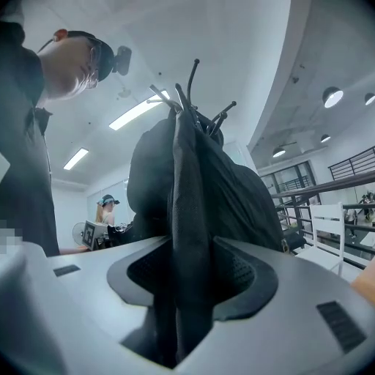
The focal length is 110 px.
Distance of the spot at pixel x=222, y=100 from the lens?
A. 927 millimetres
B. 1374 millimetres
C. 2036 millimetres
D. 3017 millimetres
C
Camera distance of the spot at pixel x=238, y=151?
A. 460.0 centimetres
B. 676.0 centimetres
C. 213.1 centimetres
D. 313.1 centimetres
C
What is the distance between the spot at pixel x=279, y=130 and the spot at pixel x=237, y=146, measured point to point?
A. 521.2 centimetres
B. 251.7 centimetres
B
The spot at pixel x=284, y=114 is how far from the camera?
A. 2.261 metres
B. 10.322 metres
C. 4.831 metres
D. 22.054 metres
A
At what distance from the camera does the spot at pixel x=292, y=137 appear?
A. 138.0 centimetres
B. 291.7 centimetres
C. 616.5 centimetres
B
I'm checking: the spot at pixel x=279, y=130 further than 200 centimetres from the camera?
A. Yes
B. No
A
